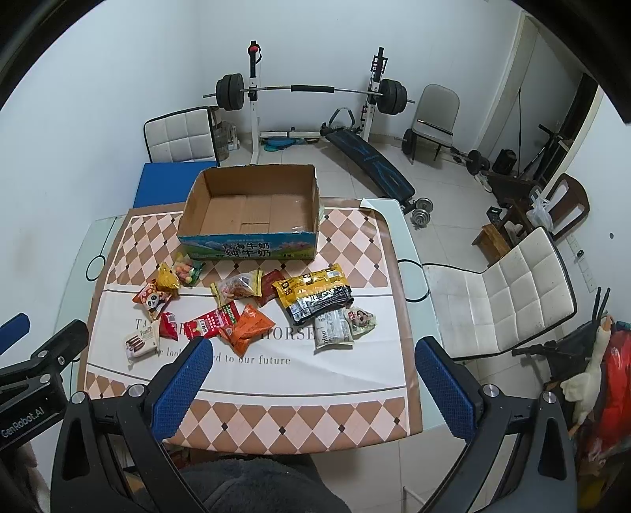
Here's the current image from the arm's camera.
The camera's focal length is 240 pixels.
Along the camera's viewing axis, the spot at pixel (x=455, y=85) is 5.2 feet out.
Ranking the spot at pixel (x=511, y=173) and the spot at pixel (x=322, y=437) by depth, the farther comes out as the spot at pixel (x=511, y=173).
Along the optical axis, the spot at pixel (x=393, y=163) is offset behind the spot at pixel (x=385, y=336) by 5.4 feet.
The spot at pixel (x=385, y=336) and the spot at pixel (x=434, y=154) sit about 8.8 feet from each other.
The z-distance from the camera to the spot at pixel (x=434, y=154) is 7.7 feet.
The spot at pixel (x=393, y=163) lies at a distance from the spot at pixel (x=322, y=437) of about 7.7 feet.
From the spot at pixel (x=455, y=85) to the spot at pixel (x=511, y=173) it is 5.2 feet.
